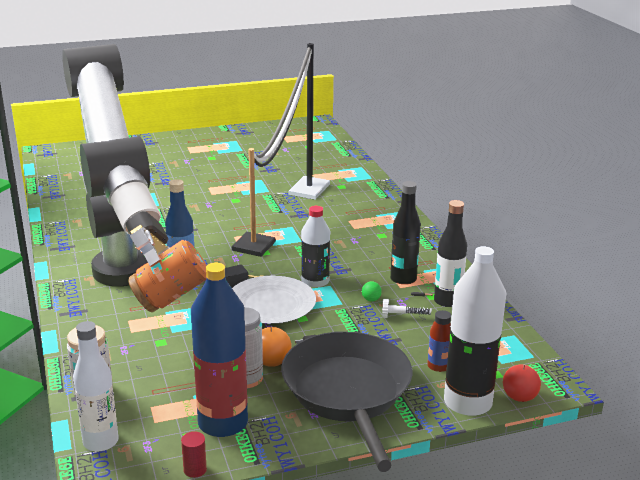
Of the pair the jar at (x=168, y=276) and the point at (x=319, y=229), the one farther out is the point at (x=319, y=229).
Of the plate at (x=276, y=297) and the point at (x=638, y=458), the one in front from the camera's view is the plate at (x=276, y=297).
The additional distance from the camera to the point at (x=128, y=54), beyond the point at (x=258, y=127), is 8.8 feet.
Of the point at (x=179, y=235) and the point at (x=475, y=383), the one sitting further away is the point at (x=179, y=235).
